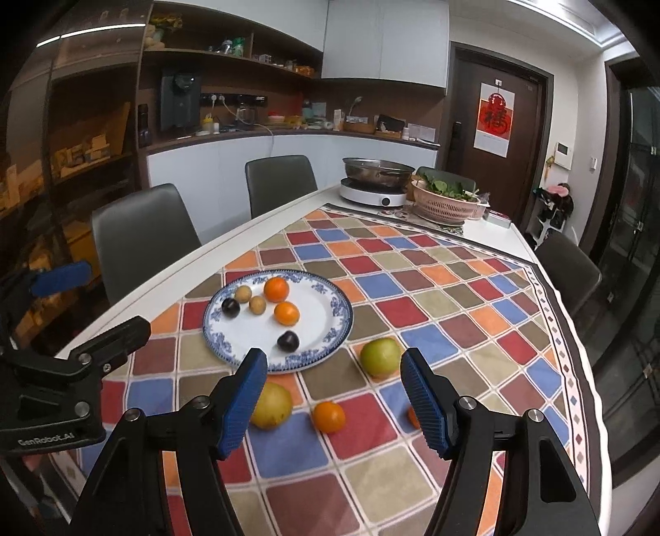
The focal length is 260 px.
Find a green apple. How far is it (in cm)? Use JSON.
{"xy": [380, 357], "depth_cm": 27.1}
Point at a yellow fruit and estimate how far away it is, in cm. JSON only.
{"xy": [271, 405], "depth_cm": 20.9}
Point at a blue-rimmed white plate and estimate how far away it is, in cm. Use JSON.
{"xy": [330, 334], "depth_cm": 33.3}
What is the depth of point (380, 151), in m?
1.78
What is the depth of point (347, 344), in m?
0.33
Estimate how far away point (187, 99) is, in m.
0.95
